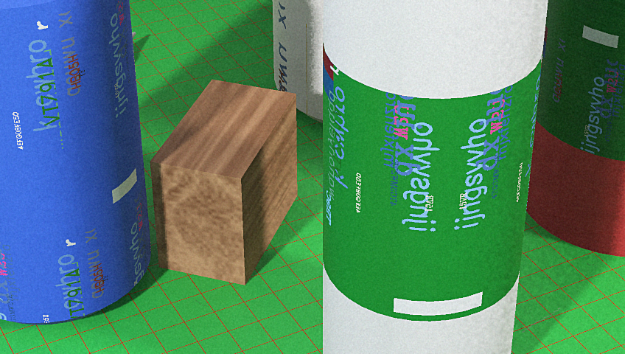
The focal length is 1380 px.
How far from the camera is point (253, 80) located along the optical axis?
587 mm

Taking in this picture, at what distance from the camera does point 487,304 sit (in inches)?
15.82

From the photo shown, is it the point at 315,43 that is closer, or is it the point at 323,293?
the point at 323,293

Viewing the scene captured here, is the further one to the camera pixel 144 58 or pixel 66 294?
pixel 144 58

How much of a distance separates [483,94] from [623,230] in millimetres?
145

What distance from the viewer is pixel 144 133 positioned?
553 mm

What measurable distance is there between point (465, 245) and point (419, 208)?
0.019 m

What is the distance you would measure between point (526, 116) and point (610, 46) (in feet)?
0.274

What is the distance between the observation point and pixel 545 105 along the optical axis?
477mm

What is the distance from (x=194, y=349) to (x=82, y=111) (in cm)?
8.9

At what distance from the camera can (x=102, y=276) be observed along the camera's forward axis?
0.449m

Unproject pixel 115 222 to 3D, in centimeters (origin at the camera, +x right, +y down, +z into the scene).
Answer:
(-6.3, 1.5, 44.3)

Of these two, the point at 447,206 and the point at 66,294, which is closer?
the point at 447,206

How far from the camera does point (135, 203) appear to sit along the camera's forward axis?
0.451 meters

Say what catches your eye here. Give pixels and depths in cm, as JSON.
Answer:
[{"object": "block", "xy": [225, 181], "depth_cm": 45.1}]

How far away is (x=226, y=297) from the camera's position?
0.469m

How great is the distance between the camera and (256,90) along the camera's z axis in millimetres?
494

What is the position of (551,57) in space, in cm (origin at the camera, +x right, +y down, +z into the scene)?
(8.1, -4.0, 46.5)
